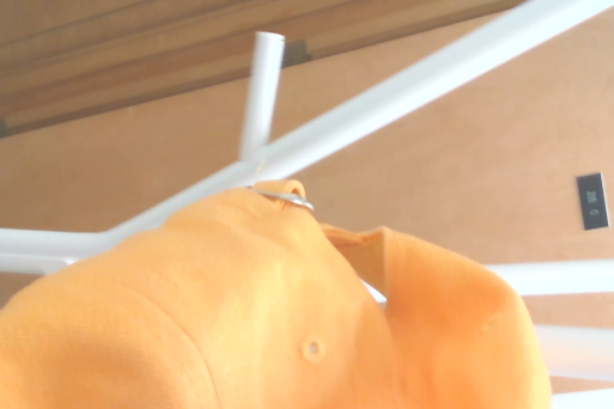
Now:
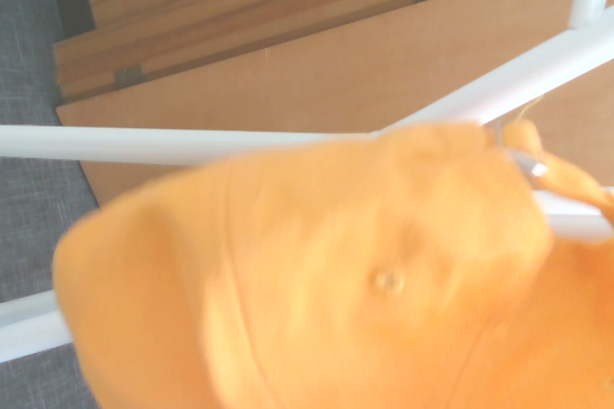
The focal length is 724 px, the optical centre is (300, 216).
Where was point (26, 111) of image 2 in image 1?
out of view
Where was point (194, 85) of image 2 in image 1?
[59, 140]
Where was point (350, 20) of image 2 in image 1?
[210, 84]
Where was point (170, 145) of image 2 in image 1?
out of view
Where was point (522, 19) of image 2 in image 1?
[364, 89]
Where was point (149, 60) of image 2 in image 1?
[13, 114]
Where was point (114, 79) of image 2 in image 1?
out of view
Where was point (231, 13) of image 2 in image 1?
[97, 72]
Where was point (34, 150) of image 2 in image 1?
out of view
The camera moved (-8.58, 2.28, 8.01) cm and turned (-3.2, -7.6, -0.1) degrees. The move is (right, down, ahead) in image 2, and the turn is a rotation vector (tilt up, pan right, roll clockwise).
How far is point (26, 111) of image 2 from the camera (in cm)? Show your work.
Same point in image 1: out of view, so can't triangulate
Estimated depth ≈ 157.7 cm
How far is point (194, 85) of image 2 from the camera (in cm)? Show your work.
Same point in image 1: (59, 140)
Lens distortion: small
Without the rotation = (59, 140) rotated by (3.2, 7.6, 0.1) degrees = (161, 102)
Shift in x = 161 - 194 = -33 px
Pixels from centre = 161 - 300 = -139 px
Depth = (focal length × move right - pixels from centre × move ahead) / shift = (724 × (-8.58) - (-139) × 8.01) / (-33) = (-6211.92 - (-1113.39)) / (-33) = -5098.53 / (-33) = 154.5 cm
